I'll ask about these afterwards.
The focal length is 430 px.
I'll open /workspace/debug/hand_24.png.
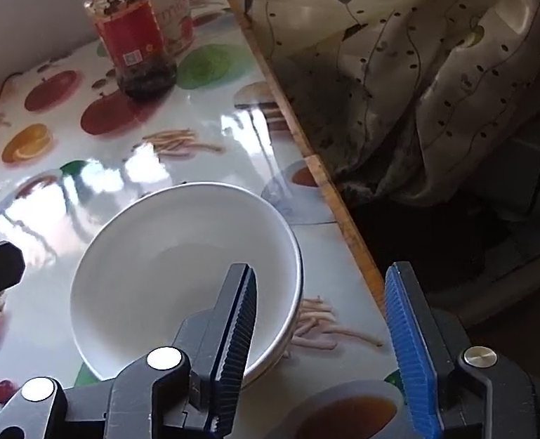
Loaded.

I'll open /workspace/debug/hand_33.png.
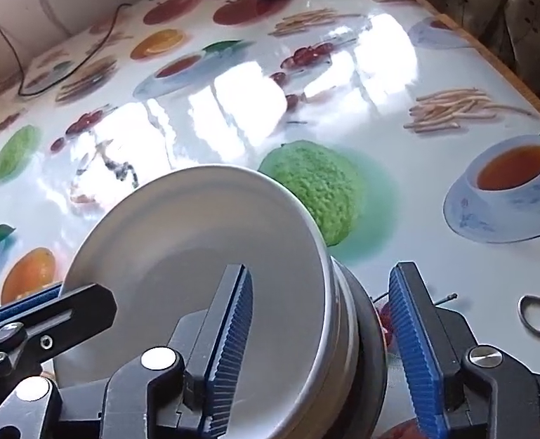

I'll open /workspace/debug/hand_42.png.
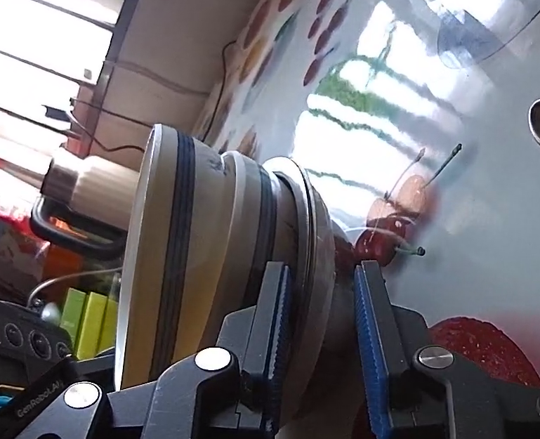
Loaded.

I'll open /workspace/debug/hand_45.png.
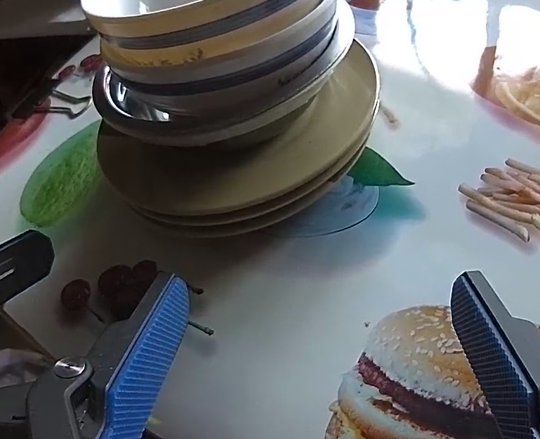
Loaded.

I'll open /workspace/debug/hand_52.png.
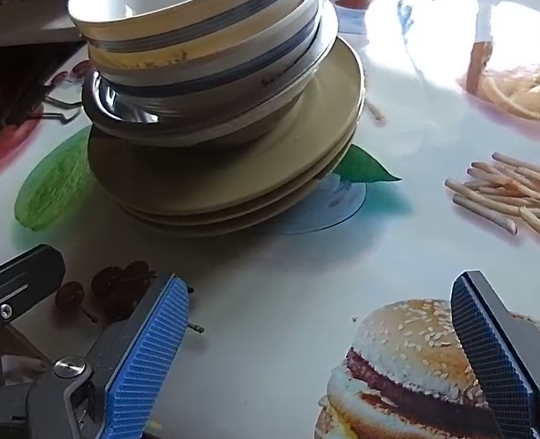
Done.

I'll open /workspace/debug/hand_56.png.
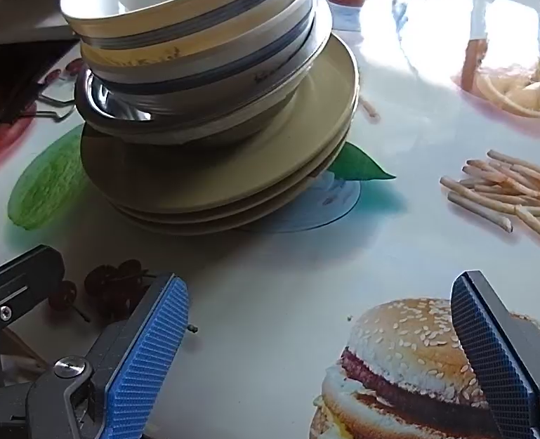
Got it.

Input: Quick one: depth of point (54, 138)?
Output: About 283 millimetres.
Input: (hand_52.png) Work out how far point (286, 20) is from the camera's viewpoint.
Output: 147 millimetres or so.
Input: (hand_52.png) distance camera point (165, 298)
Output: Estimated at 107 millimetres.
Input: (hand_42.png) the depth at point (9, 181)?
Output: I'd say 908 millimetres.
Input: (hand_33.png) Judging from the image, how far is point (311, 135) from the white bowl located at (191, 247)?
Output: Roughly 153 millimetres.
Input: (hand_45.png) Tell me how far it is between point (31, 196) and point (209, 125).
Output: Around 167 millimetres, point to point.
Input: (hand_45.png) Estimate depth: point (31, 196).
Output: Around 255 millimetres.
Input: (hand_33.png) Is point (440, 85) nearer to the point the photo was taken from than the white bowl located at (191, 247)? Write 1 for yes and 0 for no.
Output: 0
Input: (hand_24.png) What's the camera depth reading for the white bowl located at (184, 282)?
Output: Maybe 216 millimetres.
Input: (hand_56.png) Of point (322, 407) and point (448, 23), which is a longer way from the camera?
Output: point (448, 23)
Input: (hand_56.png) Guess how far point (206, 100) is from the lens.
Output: 159 millimetres or so.
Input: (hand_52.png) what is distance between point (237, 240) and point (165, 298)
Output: I get 92 millimetres.
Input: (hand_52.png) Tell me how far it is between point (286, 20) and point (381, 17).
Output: ~164 millimetres
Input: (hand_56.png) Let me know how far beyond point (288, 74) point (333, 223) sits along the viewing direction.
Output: Close to 28 millimetres.
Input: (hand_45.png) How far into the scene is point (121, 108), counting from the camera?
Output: Approximately 182 millimetres.
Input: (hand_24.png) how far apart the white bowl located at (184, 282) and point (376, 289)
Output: 106 millimetres
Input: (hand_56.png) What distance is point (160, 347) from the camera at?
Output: I'd estimate 102 millimetres.
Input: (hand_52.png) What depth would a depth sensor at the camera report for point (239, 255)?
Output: 193 millimetres or so.
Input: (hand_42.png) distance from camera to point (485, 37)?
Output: Maybe 132 millimetres.
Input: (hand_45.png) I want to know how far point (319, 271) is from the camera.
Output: Roughly 179 millimetres from the viewpoint.
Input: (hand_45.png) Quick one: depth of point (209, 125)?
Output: 161 millimetres from the camera.
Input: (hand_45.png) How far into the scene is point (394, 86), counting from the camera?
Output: It's roughly 232 millimetres from the lens.
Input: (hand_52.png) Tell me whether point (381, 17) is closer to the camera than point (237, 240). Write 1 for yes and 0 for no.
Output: 0
